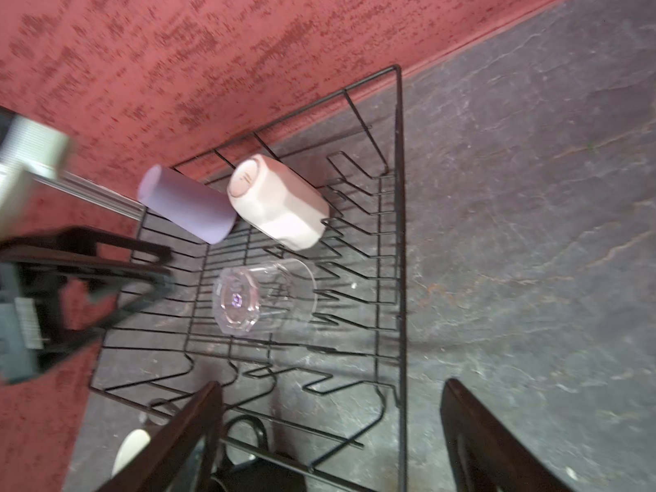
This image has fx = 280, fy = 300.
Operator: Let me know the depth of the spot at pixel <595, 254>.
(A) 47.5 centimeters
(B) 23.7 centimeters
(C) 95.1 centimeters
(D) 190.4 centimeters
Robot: B
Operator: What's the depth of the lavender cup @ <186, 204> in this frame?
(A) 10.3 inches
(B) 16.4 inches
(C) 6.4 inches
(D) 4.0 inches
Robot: B
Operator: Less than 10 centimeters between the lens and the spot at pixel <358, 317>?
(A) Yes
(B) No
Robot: B
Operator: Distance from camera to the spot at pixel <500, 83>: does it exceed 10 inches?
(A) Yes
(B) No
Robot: A
